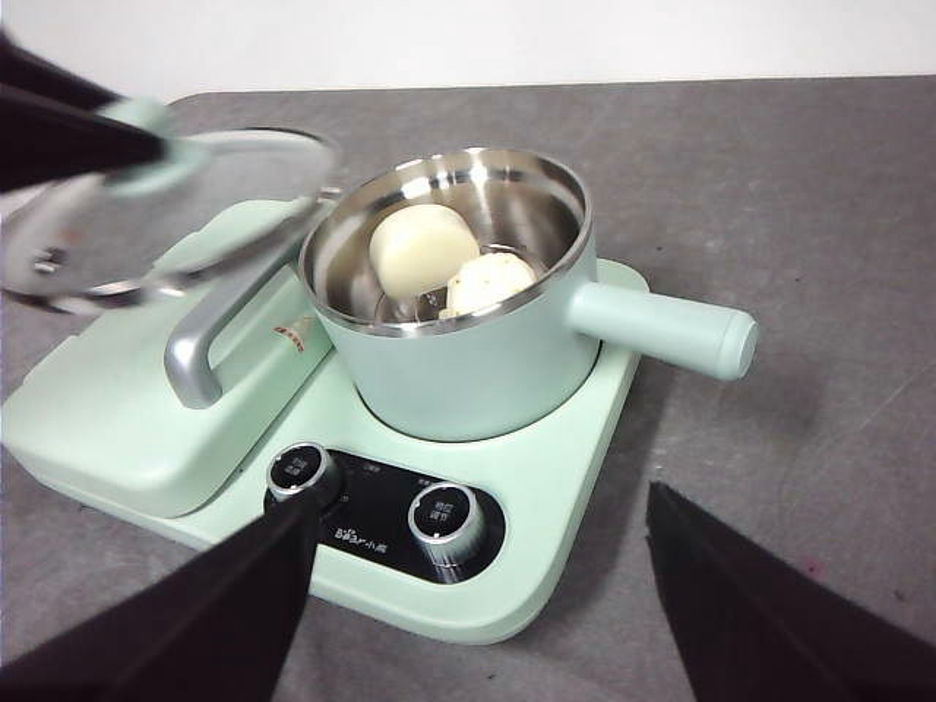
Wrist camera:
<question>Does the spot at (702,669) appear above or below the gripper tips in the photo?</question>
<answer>Below</answer>
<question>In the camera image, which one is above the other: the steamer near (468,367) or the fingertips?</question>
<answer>The steamer near (468,367)</answer>
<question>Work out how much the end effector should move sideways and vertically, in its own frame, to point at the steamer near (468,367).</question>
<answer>0.2 in to the left and 1.9 in down</answer>
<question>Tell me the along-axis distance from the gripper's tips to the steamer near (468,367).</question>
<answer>Approximately 7.2 in</answer>
